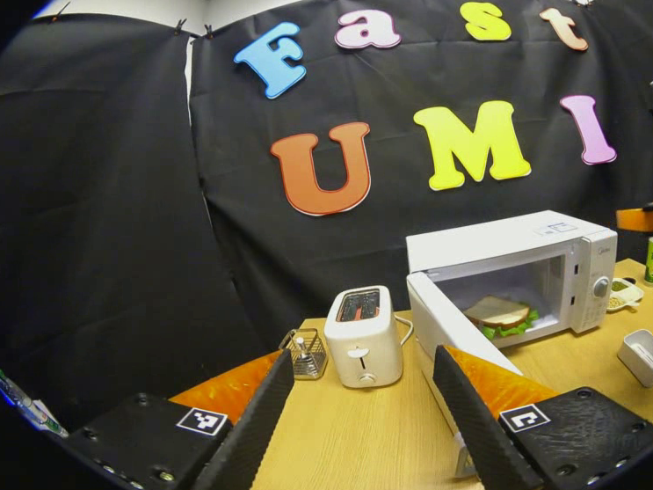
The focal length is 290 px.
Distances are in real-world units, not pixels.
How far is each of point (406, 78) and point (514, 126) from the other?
0.40 metres

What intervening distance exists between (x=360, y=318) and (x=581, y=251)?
16.95 inches

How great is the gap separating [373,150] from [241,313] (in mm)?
728

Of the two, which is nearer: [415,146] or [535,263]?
[535,263]

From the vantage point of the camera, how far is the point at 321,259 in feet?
2.82

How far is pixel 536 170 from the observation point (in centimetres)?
69.0

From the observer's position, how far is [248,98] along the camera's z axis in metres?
0.80

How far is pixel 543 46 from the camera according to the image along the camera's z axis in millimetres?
535

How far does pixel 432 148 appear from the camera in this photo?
0.75m

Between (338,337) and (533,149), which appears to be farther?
(533,149)

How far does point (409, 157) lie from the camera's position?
2.532ft

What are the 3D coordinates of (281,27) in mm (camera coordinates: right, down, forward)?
(-208, -886, 722)

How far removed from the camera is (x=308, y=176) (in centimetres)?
82.3

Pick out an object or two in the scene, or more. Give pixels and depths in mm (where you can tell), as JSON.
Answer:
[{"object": "small wire basket", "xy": [305, 352]}, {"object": "white microwave", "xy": [511, 251], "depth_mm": 389}, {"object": "white rectangular tray", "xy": [646, 356]}, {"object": "white toaster", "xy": [362, 334], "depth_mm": 437}, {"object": "small dish", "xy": [624, 292]}]

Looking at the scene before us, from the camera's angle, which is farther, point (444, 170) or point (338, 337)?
point (444, 170)

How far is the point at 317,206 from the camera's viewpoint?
2.738 feet

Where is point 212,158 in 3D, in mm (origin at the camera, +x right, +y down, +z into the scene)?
(-388, -314, 840)

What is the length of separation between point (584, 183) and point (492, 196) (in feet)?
1.23
